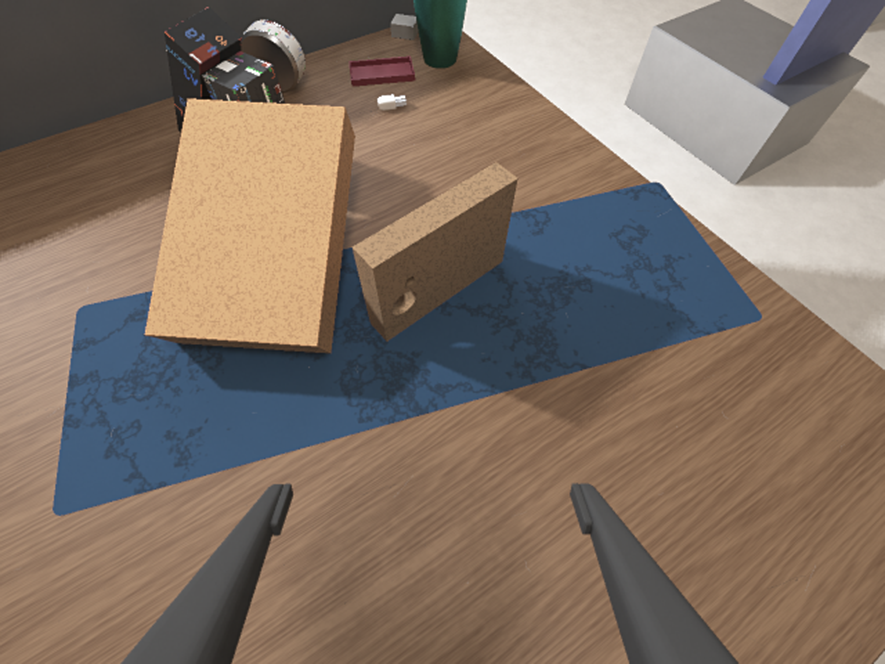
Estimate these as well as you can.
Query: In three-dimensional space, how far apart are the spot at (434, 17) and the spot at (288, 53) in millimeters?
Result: 207mm
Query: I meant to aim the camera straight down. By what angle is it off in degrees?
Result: 30°
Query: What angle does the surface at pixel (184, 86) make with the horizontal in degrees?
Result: 90°
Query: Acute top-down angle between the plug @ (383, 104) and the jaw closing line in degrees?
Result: 13°
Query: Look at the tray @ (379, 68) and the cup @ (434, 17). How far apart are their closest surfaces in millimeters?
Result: 19mm
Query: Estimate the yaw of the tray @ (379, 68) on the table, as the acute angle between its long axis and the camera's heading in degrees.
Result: 80°
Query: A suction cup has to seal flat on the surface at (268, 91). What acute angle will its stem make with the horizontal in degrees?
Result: 0°
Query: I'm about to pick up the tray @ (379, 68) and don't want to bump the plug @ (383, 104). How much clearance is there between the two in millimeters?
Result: 50mm
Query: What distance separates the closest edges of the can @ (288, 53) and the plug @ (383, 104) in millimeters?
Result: 114mm
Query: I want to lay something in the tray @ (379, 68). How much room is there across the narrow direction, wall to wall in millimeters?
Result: 45mm
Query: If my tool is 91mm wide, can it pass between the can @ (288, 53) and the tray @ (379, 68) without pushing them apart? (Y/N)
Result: N
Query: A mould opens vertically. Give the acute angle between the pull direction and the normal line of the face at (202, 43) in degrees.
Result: 29°
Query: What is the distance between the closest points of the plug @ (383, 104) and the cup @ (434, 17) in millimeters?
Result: 95mm
